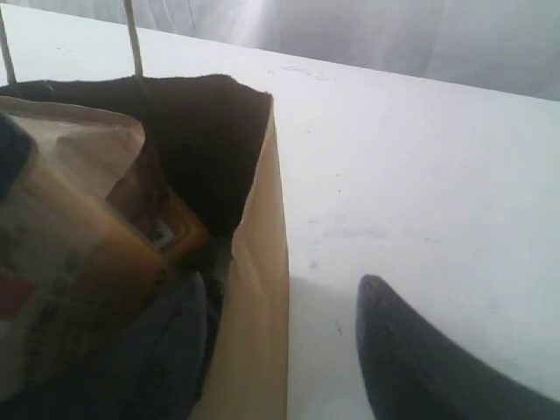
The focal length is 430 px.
### For this image, determine the depth of the point at (137, 326). I need it in metres.
~0.088 m

### For this image, determine the depth of the point at (549, 256). I need it in metres.
~0.452 m

### For this image, determine the depth of the point at (545, 328). I need it in metres.
~0.414 m

